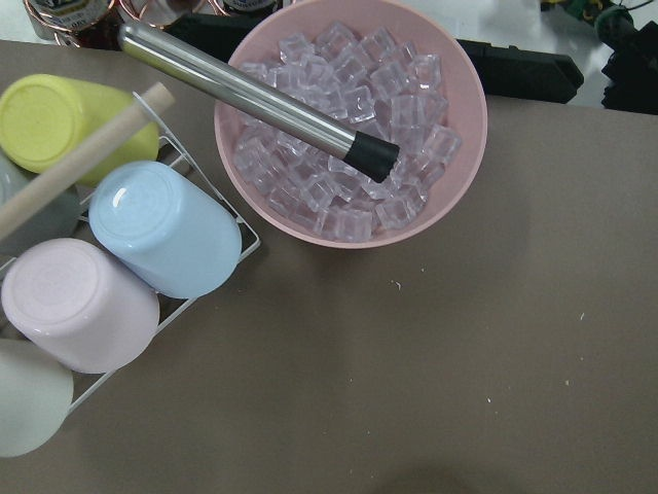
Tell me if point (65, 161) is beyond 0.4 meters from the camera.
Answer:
no
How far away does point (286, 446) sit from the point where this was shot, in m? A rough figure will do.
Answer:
0.40
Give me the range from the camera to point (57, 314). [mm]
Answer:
252
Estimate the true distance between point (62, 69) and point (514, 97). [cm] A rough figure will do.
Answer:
43
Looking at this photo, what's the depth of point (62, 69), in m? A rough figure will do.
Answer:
0.45
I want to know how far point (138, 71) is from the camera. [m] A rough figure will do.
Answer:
0.45
